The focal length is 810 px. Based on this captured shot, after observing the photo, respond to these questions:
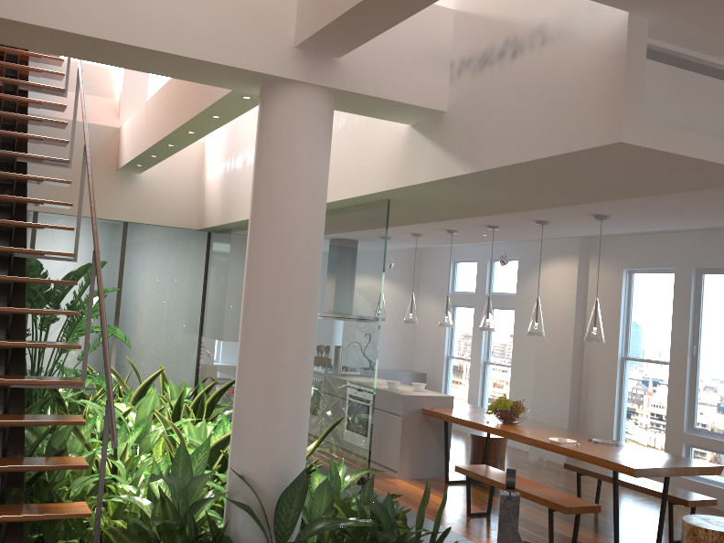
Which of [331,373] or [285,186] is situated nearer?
[285,186]

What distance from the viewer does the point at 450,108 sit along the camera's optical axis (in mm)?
3671

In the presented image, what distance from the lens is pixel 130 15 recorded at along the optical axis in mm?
3073

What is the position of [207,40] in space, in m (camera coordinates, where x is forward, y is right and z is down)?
(3.20, -0.61, -0.91)

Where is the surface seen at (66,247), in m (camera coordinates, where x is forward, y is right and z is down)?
(7.11, -2.58, -0.21)

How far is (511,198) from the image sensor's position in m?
4.11

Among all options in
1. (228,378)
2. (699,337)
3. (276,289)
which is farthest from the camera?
(699,337)

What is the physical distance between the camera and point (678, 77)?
2.98 meters

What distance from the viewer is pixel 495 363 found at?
11.2 meters

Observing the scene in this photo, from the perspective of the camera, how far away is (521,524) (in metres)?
6.61

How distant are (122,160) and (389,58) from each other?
3995mm

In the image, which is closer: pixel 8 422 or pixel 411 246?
pixel 8 422

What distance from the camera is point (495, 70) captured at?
11.1ft

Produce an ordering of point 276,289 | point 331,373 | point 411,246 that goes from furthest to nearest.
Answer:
point 411,246, point 331,373, point 276,289

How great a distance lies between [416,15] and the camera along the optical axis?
3.63 meters

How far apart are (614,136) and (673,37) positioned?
515 mm

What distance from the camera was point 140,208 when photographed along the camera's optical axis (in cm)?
731

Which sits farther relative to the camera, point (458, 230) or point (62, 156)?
point (458, 230)

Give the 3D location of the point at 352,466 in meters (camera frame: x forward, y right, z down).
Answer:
(4.56, -0.05, 1.10)

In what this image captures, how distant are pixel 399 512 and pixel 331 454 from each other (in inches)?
29.5

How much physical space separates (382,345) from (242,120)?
6.89 m

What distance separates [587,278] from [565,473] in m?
2.31

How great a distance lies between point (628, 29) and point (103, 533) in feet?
10.4
